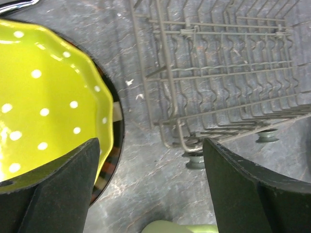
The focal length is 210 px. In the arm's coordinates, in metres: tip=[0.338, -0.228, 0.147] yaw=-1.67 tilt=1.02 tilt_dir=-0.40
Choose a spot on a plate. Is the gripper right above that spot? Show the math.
Plate: at (17, 102)
Spot straight below the gripper: (114, 139)
Offset right in the picture ≈ -0.096 m
Offset up in the picture ≈ 0.039 m
Picture right, in the arm's axes = (cos(yaw), sin(yaw)) = (cos(-1.67), sin(-1.67)) = (-0.099, -0.995)
Picture up, in the arm's axes = (-sin(yaw), cos(yaw)) = (0.995, -0.099)
Move = offset right × picture right + offset up × picture up = -0.096 × (-0.099, -0.995) + 0.039 × (0.995, -0.099) = (0.048, 0.092) m
Target = tip + move = (0.338, -0.228) + (0.048, 0.092) = (0.386, -0.136) m
Length of the move = √(0.048² + 0.092²) = 0.104 m
Lined up (within 0.02 m)? 0.104 ≥ 0.02, so no
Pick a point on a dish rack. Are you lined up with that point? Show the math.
Dish rack: at (230, 77)
Spot straight below the gripper: (114, 139)
Offset right in the picture ≈ 0.218 m
Offset up in the picture ≈ 0.102 m
Picture right, in the arm's axes = (cos(yaw), sin(yaw)) = (cos(-1.67), sin(-1.67)) = (-0.099, -0.995)
Picture up, in the arm's axes = (-sin(yaw), cos(yaw)) = (0.995, -0.099)
Move = offset right × picture right + offset up × picture up = 0.218 × (-0.099, -0.995) + 0.102 × (0.995, -0.099) = (0.080, -0.227) m
Target = tip + move = (0.338, -0.228) + (0.080, -0.227) = (0.418, -0.455) m
Length of the move = √(0.080² + (-0.227)²) = 0.241 m
Lined up (within 0.02 m)? 0.241 ≥ 0.02, so no
